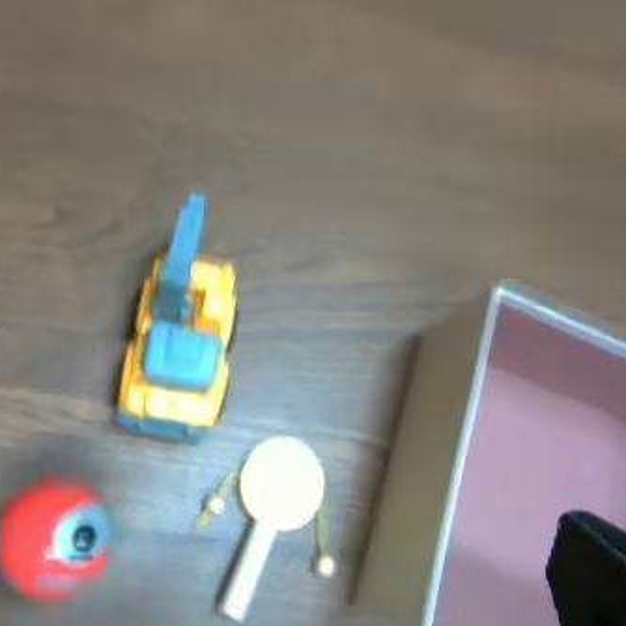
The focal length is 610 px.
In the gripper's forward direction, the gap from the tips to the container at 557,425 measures 11 in.
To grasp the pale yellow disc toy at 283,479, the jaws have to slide right.
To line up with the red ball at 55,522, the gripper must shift left.
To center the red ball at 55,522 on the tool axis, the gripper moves 4 in left and 6 in down.
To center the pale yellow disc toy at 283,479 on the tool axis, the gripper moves 1 in right and 7 in down.
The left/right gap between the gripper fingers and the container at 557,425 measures 8 in right.
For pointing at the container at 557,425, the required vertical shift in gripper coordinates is down.
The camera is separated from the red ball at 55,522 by 11 in.
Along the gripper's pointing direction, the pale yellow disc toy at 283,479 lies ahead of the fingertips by 8 in.
